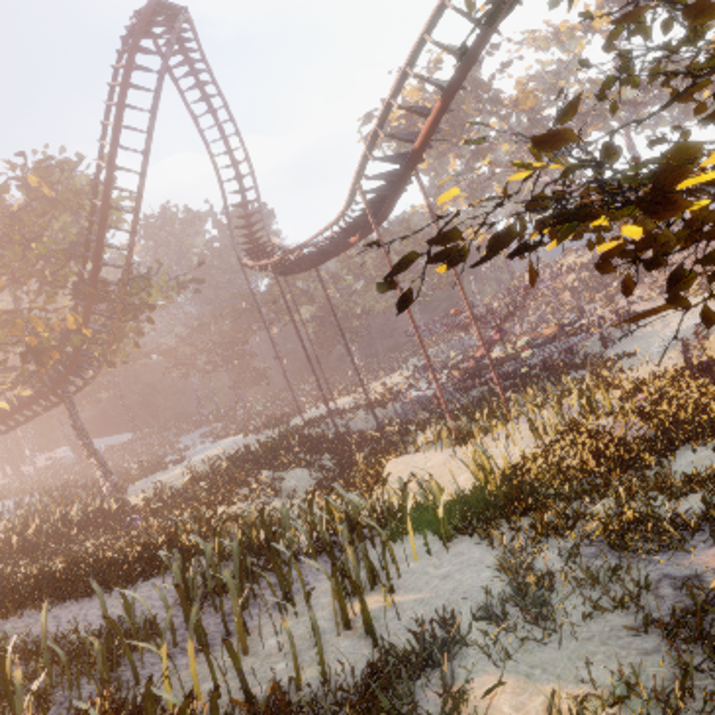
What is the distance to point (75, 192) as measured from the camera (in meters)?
32.0

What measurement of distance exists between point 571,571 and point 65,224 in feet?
111

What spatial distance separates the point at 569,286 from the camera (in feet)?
188

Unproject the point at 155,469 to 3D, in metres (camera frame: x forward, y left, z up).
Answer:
(48.24, 15.03, -8.31)

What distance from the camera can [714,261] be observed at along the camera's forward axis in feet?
13.1

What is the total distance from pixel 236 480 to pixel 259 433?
21891mm

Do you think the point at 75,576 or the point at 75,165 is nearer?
the point at 75,576

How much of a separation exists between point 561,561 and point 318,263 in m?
22.2

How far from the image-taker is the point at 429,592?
7.88 m

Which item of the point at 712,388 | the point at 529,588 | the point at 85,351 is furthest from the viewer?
the point at 85,351

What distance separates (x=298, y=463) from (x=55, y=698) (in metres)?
18.2

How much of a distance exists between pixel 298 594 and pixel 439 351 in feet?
174

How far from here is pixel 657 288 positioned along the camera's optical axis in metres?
46.5

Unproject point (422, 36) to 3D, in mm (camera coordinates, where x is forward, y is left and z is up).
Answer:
(16216, -1737, 8487)

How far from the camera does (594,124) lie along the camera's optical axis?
60.9 meters

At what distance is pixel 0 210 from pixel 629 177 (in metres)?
34.8

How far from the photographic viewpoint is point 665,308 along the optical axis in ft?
7.33

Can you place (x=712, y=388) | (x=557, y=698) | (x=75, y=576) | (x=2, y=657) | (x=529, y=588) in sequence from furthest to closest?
(x=712, y=388) → (x=75, y=576) → (x=2, y=657) → (x=529, y=588) → (x=557, y=698)

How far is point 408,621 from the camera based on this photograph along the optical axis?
283 inches

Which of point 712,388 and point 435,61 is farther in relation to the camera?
point 435,61

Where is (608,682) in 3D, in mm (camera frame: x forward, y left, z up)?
(5041, -2037, -2618)

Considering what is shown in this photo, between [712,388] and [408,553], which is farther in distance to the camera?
[712,388]

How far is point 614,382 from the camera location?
21.1 metres
